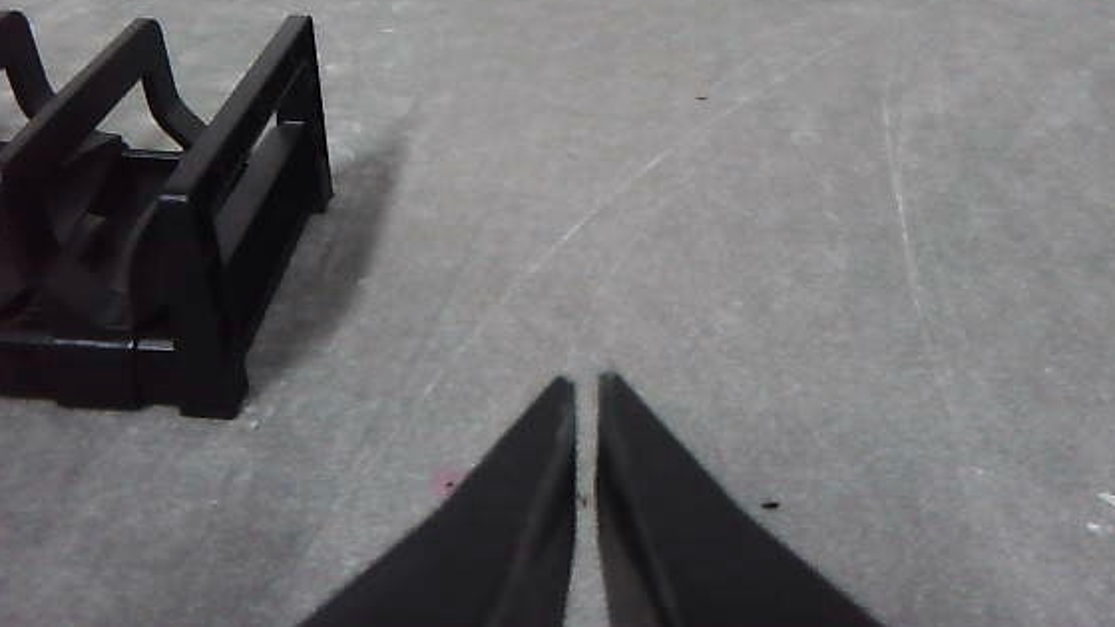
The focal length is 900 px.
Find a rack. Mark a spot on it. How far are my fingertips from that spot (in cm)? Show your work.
Where the fingertips would meet: pixel (590, 406), depth ~ 12.3 cm
Rack: pixel (120, 223), depth ~ 31.0 cm
Forward = object depth - fingertip depth = 31.0 - 12.3 = 18.7 cm
Right of the fingertips ~ -16.0 cm
Down from the fingertips ~ -1.8 cm
Straight-line distance = sqrt(forward**2 + right**2 + down**2) = sqrt(18.7**2 + (-16.0)**2 + (-1.8)**2) = 24.7 cm
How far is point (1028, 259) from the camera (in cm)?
35.7
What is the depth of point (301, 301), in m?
0.311
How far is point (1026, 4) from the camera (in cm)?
59.6
